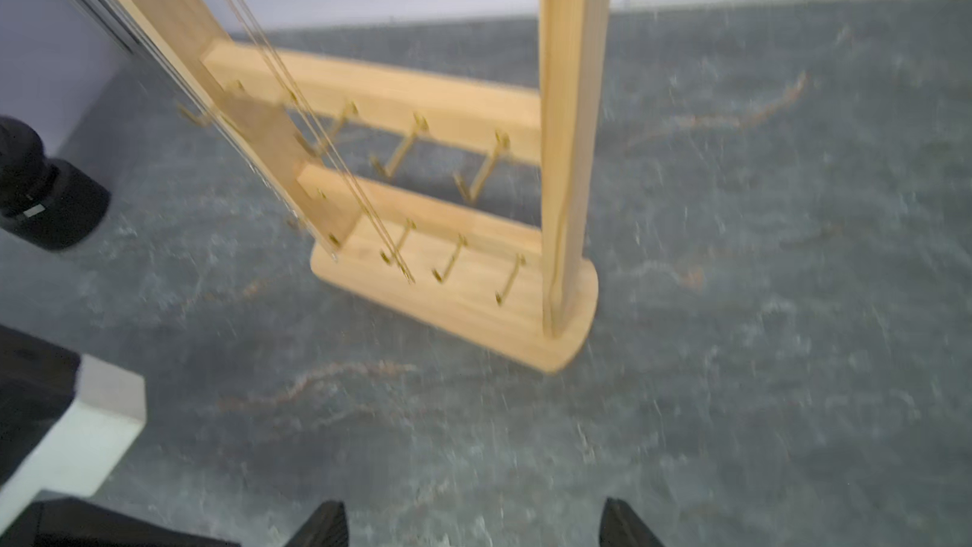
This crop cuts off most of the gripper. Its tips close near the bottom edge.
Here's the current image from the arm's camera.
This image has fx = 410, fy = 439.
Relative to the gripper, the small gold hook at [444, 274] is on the left.
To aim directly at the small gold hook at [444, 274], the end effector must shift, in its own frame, down.
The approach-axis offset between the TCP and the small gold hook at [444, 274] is 0.242 metres.
